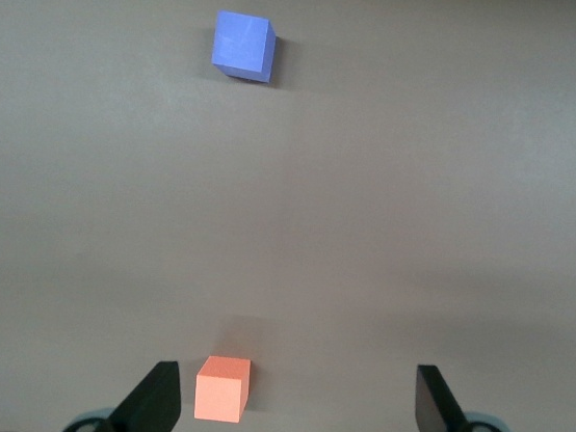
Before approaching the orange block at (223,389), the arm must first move 12.5 centimetres to the left and 19.9 centimetres down.
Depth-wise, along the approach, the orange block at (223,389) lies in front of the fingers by 34.7 centimetres.
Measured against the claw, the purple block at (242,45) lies left.
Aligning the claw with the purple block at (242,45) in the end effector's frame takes 8.4 centimetres to the left and 23.2 centimetres up.
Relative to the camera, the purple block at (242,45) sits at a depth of 46.1 centimetres.
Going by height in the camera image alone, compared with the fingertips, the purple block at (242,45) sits higher.
